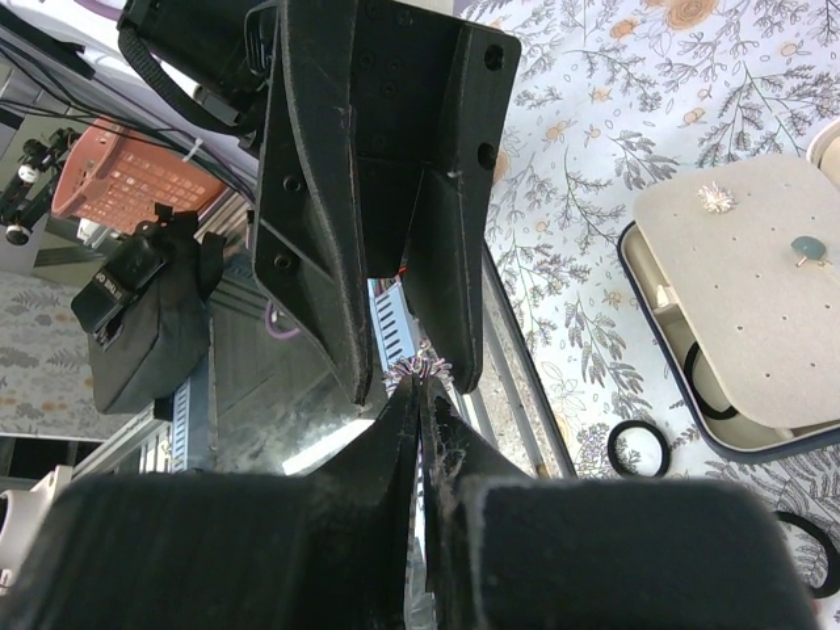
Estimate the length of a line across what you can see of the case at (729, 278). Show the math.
Real size: about 16.4 cm
Edges: (729, 166), (729, 458)
Size in the image = 458 - 166 = 292 px
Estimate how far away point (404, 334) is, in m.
0.478
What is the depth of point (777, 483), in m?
0.270
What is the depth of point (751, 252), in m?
0.265
